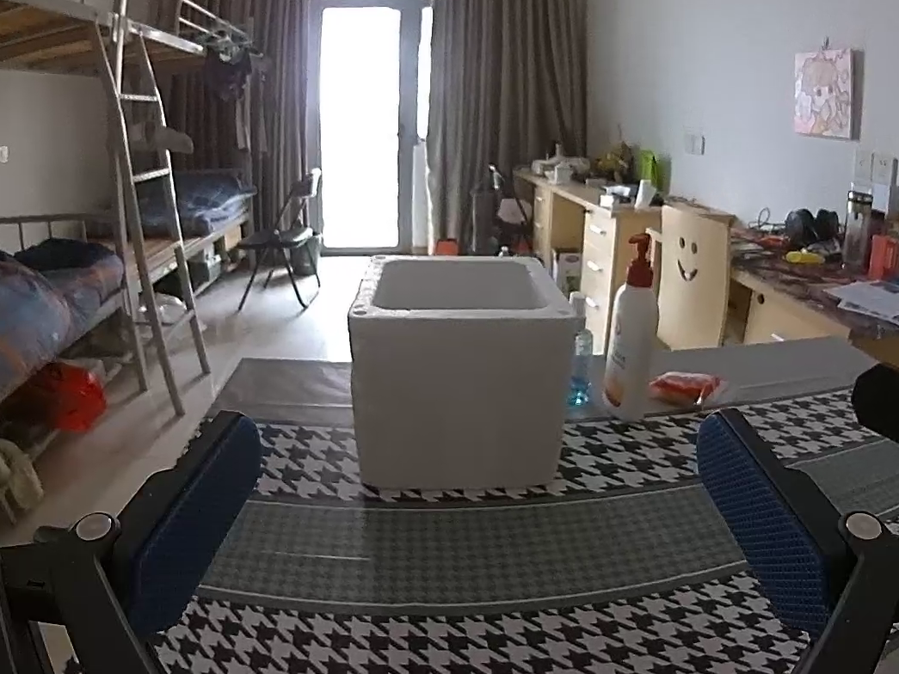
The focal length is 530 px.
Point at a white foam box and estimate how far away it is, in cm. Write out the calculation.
Pixel: (465, 375)
Opposite edges: (350, 376), (571, 376)
Span in pixels = 571 − 350 = 221 px
True span ≈ 17.1 cm
Depth = focal length × true span ÷ span in pixels = 530 × 17.1 ÷ 221 = 41.0 cm
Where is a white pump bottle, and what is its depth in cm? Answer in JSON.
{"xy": [633, 331], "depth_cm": 51.7}
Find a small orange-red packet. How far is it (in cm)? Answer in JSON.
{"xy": [685, 386], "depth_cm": 56.6}
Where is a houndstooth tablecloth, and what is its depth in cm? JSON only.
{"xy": [473, 634], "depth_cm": 27.7}
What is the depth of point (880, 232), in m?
1.154
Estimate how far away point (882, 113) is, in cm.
121.4
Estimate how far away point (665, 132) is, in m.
2.683
